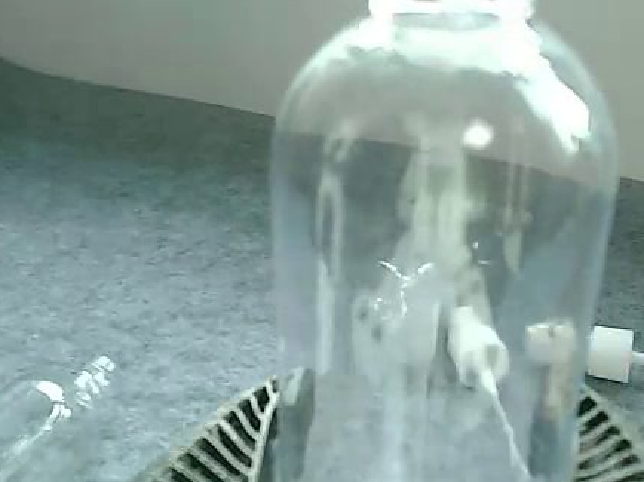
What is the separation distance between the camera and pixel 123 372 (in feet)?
1.034

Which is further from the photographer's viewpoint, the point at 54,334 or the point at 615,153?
the point at 615,153

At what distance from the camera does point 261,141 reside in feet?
1.747

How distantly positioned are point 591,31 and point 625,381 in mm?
235

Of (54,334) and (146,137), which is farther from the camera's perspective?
(146,137)

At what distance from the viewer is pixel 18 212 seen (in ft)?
1.480

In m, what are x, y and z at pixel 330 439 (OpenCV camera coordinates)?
(0.002, 0.041, 0.136)

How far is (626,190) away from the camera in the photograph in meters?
0.433

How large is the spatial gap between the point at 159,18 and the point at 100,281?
0.291 metres

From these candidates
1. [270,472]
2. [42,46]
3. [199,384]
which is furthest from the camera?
[42,46]

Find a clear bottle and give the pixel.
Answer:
(442, 272)

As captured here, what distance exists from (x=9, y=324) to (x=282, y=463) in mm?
251

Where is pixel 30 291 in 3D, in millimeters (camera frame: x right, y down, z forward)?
(-156, 27, 375)

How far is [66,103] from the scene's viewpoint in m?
0.617

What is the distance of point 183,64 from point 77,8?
11.4 cm

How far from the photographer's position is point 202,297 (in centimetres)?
36.1

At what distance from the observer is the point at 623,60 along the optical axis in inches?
16.24

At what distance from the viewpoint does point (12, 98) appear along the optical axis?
0.632m
